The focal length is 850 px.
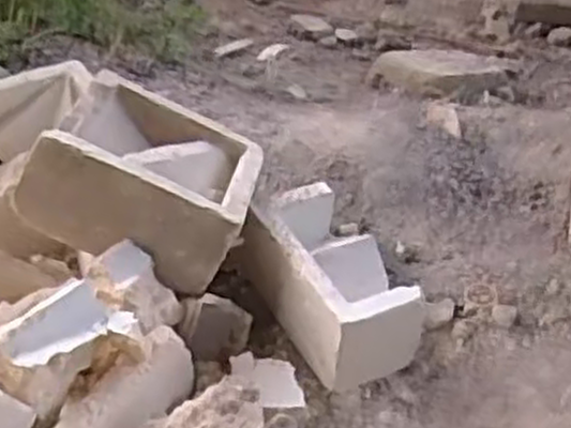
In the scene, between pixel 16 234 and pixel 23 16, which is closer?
pixel 16 234

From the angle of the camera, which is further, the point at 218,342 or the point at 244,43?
the point at 244,43

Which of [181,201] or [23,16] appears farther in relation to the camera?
[23,16]

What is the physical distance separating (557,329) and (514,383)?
9.0cm

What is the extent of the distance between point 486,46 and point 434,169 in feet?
2.676

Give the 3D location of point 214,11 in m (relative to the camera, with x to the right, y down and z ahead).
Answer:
(-0.154, -0.451, 1.921)

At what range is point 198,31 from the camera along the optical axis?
180.3 cm

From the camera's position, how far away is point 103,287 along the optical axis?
79.8cm

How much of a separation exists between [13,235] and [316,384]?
0.362m

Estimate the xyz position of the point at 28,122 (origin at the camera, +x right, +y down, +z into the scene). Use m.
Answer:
(-0.301, -0.109, 1.060)

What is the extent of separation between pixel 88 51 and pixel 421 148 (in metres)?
0.498

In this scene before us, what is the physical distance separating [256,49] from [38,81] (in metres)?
0.768

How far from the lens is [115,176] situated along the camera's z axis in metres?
0.806

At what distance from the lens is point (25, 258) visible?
0.926 metres

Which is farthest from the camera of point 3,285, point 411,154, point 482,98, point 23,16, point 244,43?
point 244,43

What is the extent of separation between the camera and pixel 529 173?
1.121 m

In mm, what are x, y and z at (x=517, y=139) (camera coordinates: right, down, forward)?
(341, -110, 1222)

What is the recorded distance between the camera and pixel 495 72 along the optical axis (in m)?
1.623

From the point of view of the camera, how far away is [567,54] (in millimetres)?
1803

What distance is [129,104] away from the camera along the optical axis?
0.938 m

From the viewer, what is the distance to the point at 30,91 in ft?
3.461

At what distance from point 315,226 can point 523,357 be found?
0.262m

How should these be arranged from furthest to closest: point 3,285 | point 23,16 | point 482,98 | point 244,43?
point 244,43, point 482,98, point 23,16, point 3,285
